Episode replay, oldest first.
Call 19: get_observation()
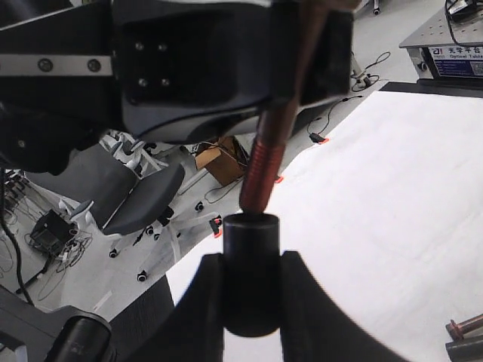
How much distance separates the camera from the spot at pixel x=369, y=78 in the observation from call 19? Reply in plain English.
Maybe 2539 mm.
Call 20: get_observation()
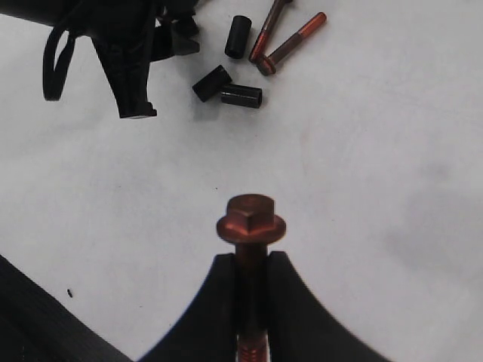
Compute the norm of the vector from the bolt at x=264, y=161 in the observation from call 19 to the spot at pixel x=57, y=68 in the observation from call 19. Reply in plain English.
Somewhere around 80 mm.
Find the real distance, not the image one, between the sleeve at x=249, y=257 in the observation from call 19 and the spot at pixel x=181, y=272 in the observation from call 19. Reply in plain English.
It comes to 655 mm.
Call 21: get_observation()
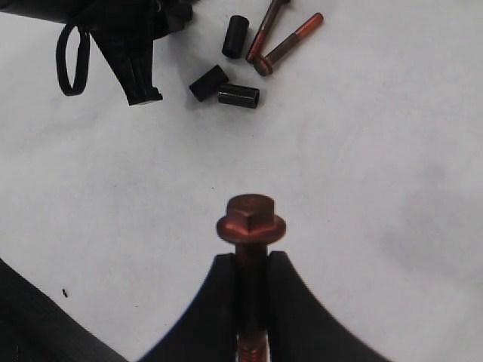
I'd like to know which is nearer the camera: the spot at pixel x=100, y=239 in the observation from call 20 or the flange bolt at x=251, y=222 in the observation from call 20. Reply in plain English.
The nearer one is the flange bolt at x=251, y=222 in the observation from call 20.
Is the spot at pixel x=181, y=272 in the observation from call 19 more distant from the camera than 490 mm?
yes
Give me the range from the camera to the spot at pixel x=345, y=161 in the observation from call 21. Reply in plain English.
Depth: 306 mm.
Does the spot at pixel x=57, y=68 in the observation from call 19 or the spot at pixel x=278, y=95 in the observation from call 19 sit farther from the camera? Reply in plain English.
The spot at pixel x=57, y=68 in the observation from call 19 sits farther back.
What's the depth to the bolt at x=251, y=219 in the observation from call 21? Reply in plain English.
Around 92 mm.
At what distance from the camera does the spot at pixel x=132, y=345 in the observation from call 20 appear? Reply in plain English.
320 mm from the camera.
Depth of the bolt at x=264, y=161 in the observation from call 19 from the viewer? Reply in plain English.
Around 107 mm.
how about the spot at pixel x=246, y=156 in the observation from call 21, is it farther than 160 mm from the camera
yes
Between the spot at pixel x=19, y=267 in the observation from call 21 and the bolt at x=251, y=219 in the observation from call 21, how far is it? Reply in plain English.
Roughly 351 mm in a straight line.
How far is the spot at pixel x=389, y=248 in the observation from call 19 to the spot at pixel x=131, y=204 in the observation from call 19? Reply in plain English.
2027 mm or so.
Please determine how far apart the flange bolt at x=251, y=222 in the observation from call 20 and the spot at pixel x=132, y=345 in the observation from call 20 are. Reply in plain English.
approx 286 mm
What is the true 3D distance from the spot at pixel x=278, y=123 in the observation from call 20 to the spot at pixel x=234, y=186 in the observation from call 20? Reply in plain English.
I get 68 mm.
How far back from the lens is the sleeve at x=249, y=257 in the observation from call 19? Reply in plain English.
It's roughly 103 mm from the lens.
